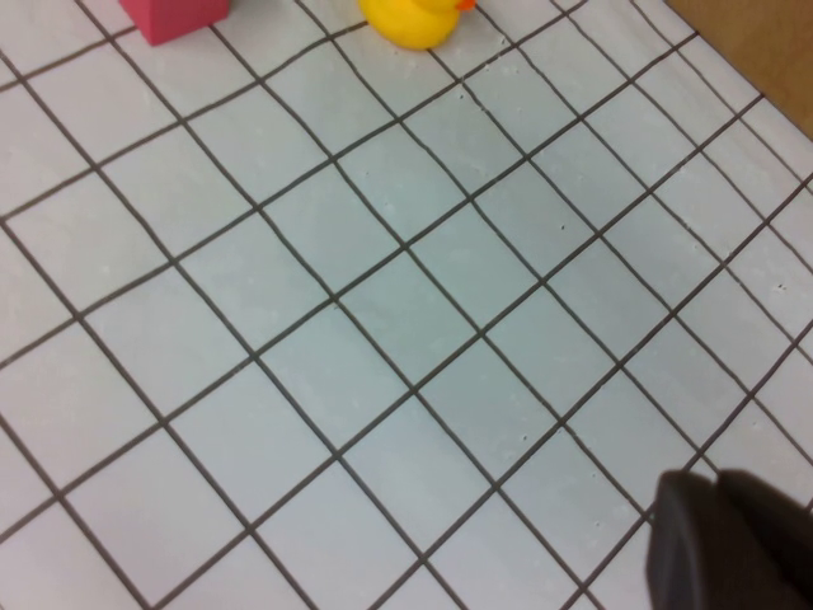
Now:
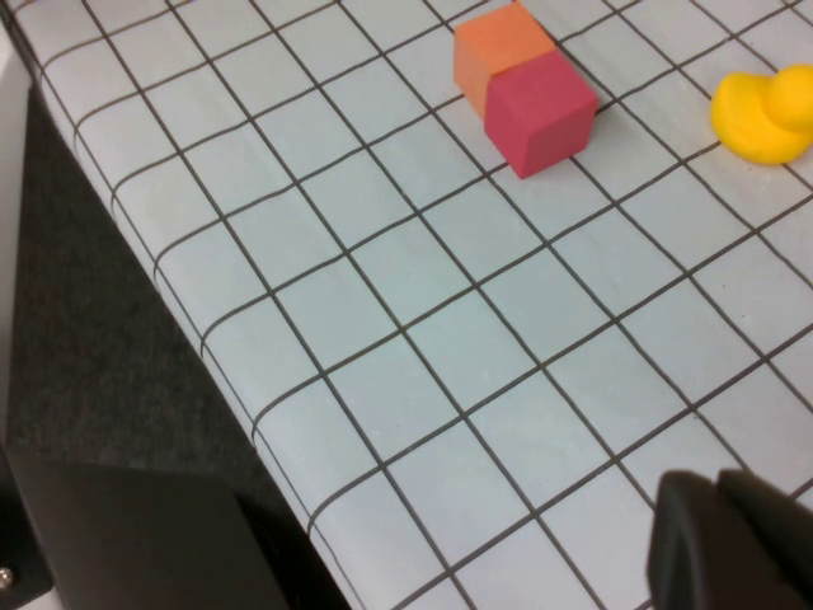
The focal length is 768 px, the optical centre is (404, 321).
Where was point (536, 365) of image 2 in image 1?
[168, 260]
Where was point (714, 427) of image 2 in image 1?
[354, 316]
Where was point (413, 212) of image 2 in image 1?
[16, 79]
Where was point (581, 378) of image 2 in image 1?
[218, 271]
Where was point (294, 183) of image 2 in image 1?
out of view
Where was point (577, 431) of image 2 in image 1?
[213, 328]
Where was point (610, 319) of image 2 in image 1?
[252, 207]
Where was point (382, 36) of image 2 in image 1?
out of view
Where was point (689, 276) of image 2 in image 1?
[334, 161]
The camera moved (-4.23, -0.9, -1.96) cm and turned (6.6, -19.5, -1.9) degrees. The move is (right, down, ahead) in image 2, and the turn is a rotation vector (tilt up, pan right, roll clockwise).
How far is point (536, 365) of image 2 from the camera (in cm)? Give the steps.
Match in image 1: (168, 260)
Lens distortion: small
Without the rotation = (168, 260) rotated by (-6.6, 19.5, 1.9) degrees = (438, 347)
Disparity in x = 438 - 536 = -98 px
Pixels from centre = 438 - 404 = 34 px
Depth = (focal length · move right - pixels from centre · move ahead) / disparity = (768 · (-4.23) - 34 · (-1.96)) / (-98) = (-3248.64 - (-66.64)) / (-98) = -3182 / (-98) = 32.5 cm
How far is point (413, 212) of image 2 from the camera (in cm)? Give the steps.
Match in image 1: (16, 79)
Lens distortion: small
Without the rotation = (16, 79) rotated by (-6.6, 19.5, 1.9) degrees = (317, 185)
Disparity in x = 317 - 413 = -96 px
Pixels from centre = 317 - 404 = -87 px
Depth = (focal length · move right - pixels from centre · move ahead) / disparity = (768 · (-4.23) - (-87) · (-1.96)) / (-96) = (-3248.64 - 170.52) / (-96) = -3419.16 / (-96) = 35.6 cm
